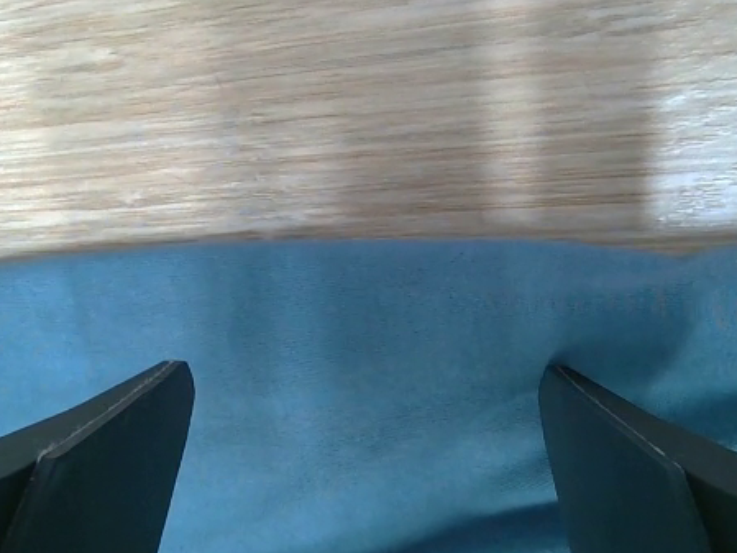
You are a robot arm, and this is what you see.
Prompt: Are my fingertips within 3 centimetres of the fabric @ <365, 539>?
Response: no

